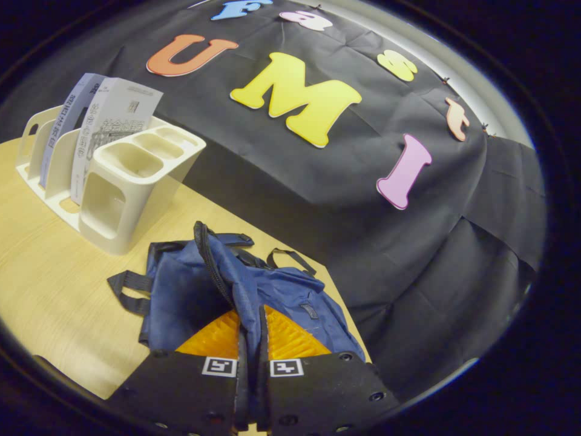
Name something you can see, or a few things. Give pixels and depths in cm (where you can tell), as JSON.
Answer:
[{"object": "pale wood-grain table", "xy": [37, 272]}, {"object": "schoolbag", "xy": [285, 290]}, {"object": "bookshelf", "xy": [128, 181], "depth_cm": 16.9}]

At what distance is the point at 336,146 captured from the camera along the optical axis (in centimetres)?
60.0

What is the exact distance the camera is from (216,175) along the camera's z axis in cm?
60.0

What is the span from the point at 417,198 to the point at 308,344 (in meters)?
0.76

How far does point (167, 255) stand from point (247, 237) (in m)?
0.29

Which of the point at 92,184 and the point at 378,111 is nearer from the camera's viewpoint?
the point at 92,184

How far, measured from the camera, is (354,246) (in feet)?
2.34

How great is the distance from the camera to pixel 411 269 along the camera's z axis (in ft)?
2.40

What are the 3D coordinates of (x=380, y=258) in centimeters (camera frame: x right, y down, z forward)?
(36.9, 17.1, 72.5)

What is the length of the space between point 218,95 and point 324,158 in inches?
16.83

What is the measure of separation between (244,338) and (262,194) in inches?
22.60

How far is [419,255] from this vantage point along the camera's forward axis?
0.71 m

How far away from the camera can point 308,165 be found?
0.61 m

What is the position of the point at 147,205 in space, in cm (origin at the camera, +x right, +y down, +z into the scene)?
(-18.6, -2.4, 21.5)

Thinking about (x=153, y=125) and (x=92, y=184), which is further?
(x=153, y=125)

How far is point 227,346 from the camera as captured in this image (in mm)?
75

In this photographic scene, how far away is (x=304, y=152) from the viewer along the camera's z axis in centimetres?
60.0

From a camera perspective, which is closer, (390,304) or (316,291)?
(316,291)
